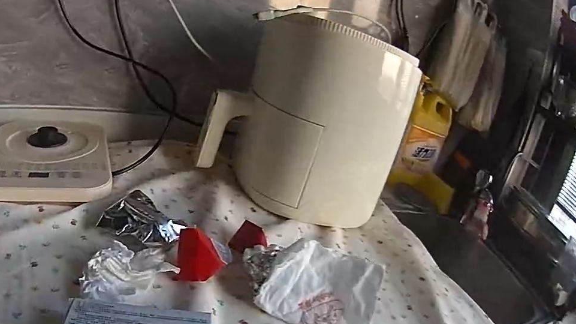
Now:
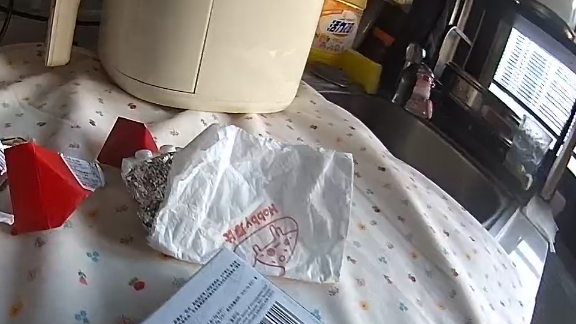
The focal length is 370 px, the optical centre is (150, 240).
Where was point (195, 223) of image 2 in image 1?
[282, 294]
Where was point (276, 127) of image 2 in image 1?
[351, 239]
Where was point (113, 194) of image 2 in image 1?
[236, 268]
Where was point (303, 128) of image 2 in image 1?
[371, 242]
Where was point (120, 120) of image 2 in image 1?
[246, 222]
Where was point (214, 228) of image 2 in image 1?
[293, 299]
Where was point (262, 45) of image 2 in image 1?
[348, 179]
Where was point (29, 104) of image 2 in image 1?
[181, 194]
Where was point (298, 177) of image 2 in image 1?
[349, 276]
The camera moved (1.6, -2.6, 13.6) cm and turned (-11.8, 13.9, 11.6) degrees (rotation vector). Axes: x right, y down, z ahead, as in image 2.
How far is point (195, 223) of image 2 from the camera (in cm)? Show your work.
In image 1: (282, 294)
Lens distortion: too large to triangulate
Depth by eye ≈ 19.2 cm
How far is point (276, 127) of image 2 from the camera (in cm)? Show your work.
In image 1: (351, 239)
Lens distortion: too large to triangulate
Depth by eye ≈ 33.9 cm
